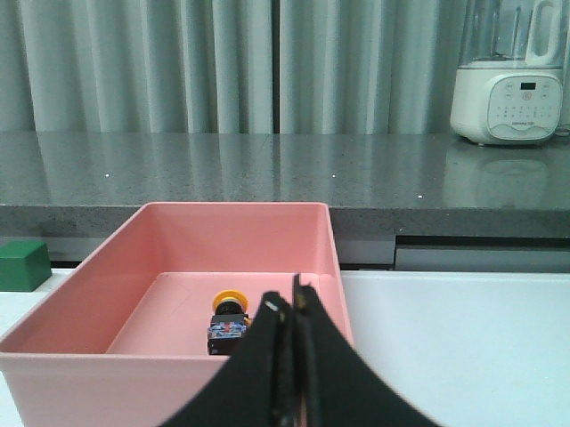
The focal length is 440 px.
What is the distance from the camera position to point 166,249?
23.24 inches

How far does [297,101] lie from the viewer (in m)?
1.173

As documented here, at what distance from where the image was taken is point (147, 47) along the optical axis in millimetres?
1130

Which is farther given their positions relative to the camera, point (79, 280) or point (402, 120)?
point (402, 120)

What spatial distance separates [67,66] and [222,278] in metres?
0.925

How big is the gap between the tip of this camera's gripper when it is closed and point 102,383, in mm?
227

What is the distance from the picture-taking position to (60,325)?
366mm

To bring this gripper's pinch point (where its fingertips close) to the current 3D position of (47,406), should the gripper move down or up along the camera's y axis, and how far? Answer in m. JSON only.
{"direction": "down", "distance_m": 0.105}

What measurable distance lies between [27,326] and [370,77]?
39.20 inches

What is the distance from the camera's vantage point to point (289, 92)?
1160 mm

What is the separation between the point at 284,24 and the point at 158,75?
35.3 centimetres

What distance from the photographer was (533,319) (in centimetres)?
49.8

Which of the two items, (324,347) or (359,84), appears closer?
(324,347)

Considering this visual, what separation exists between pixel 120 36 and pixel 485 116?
921 mm

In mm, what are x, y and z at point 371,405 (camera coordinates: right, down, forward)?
(13, 30, 65)

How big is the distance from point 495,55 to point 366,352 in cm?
80.5

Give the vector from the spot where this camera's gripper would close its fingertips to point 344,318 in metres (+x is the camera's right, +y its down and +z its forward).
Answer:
(0.041, 0.050, 0.198)

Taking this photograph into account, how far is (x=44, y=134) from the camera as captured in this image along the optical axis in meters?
1.112

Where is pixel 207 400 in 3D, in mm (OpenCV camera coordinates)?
(-11, 30, 67)

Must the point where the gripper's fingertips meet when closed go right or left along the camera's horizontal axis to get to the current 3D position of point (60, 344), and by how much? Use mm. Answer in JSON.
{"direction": "left", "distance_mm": 186}

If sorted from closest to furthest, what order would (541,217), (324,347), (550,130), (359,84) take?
(324,347), (541,217), (550,130), (359,84)

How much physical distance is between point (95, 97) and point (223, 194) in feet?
2.450

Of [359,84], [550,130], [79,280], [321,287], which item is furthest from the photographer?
[359,84]

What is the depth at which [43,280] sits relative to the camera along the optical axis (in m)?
0.583

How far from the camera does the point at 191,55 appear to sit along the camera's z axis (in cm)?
114.0

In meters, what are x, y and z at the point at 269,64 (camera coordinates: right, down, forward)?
(-0.033, -0.360, 1.140)
